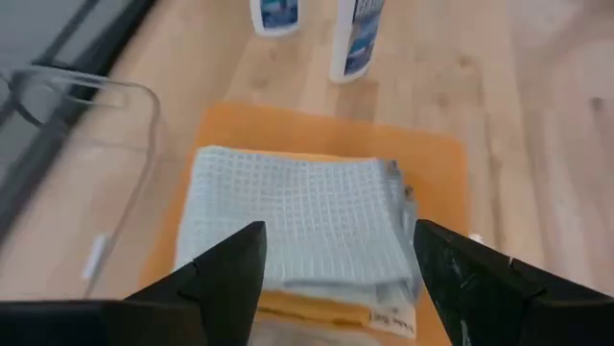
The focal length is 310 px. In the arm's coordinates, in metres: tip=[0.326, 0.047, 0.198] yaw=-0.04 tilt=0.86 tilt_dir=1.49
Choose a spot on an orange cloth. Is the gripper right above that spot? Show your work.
Orange cloth: pixel (242, 126)
Spot straight below the gripper: (314, 294)
Error right in the picture ≈ -0.071 m
Error up in the picture ≈ 0.159 m
Picture right, in the arm's axes = (cos(yaw), sin(yaw)) = (cos(-0.04), sin(-0.04)) = (0.999, -0.040)
Picture up, in the arm's axes = (-sin(yaw), cos(yaw)) = (0.040, 0.999)
Move = error right · picture right + error up · picture up = -0.071 · (0.999, -0.040) + 0.159 · (0.040, 0.999) = (-0.065, 0.162) m
New position = tip + move = (0.326, 0.047) + (-0.065, 0.162) = (0.261, 0.209) m
Distance to move = √((-0.065)² + 0.162²) = 0.175 m
Lined up (within 0.02 m)? 0.175 ≥ 0.02, so no
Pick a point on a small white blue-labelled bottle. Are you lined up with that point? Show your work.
Small white blue-labelled bottle: pixel (350, 41)
Spot straight below the gripper: (314, 294)
Error right in the picture ≈ 0.041 m
Error up in the picture ≈ 0.262 m
Picture right, in the arm's axes = (cos(yaw), sin(yaw)) = (cos(-0.04), sin(-0.04)) = (0.999, -0.040)
Picture up, in the arm's axes = (-sin(yaw), cos(yaw)) = (0.040, 0.999)
Move = error right · picture right + error up · picture up = 0.041 · (0.999, -0.040) + 0.262 · (0.040, 0.999) = (0.051, 0.260) m
New position = tip + move = (0.326, 0.047) + (0.051, 0.260) = (0.377, 0.307) m
Distance to move = √(0.051² + 0.260²) = 0.265 m
Lined up (within 0.02 m)? 0.265 ≥ 0.02, so no
